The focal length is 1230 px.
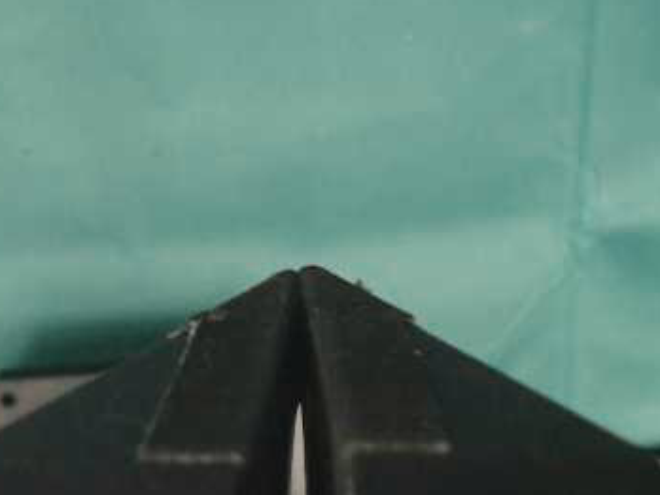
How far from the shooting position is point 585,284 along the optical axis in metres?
0.312

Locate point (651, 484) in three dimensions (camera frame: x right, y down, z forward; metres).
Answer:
(0.023, 0.017, 0.090)

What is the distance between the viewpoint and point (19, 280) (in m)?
0.297

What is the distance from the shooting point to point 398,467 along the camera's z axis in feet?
0.299

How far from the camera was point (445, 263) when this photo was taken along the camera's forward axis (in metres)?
0.306

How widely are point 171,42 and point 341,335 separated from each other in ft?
0.566

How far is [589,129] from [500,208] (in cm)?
2.8

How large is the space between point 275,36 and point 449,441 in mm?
197

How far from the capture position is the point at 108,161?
0.288m

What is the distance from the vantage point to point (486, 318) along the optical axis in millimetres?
313

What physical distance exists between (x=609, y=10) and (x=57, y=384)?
0.157m

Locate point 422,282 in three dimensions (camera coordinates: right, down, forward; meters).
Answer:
(0.023, 0.009, 0.307)

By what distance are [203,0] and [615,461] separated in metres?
0.203

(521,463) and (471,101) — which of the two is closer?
(521,463)

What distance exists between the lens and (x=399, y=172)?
0.296 metres

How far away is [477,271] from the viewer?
12.11 inches

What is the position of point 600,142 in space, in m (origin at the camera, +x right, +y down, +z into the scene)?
(0.065, -0.025, 0.298)

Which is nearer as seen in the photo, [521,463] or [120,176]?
[521,463]

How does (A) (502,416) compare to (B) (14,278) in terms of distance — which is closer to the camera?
(A) (502,416)

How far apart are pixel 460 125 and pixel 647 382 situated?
8.8cm

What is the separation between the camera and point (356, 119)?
0.290m
